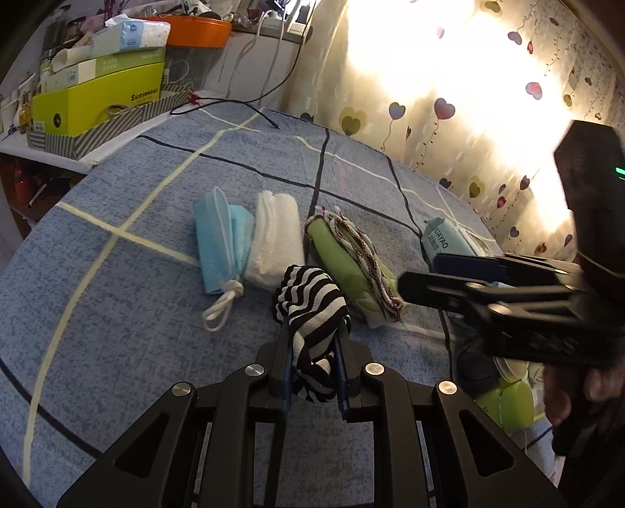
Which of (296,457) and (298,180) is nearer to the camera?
(296,457)

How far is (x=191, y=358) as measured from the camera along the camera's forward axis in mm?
125

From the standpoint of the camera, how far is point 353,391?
0.072m

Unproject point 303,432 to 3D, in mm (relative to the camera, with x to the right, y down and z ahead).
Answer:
(-4, 104, 120)

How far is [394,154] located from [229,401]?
65.6 cm

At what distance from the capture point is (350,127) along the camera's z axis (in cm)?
51.9

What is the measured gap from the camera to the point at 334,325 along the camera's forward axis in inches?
4.06

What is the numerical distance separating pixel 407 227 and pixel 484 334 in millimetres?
263

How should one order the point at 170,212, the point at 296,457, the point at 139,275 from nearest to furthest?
the point at 296,457, the point at 139,275, the point at 170,212

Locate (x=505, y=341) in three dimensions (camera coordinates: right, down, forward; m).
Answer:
(0.073, 0.030, 0.064)

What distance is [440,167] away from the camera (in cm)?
60.5

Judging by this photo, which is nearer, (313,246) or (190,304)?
(190,304)

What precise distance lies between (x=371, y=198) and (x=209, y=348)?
0.298 meters

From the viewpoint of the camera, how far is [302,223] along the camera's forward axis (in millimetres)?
245

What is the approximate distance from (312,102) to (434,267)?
486 millimetres

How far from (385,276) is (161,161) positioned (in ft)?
0.898

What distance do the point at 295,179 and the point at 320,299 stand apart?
0.220 meters

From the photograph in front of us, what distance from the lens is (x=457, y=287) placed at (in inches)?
4.14

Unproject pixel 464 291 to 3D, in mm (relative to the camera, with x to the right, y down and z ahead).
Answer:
(75, 14, 100)

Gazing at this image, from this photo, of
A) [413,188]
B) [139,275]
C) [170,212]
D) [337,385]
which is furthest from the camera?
[413,188]

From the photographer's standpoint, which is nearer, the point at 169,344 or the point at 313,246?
the point at 169,344

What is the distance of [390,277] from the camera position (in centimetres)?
19.5

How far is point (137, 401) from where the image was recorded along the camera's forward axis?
9.3cm
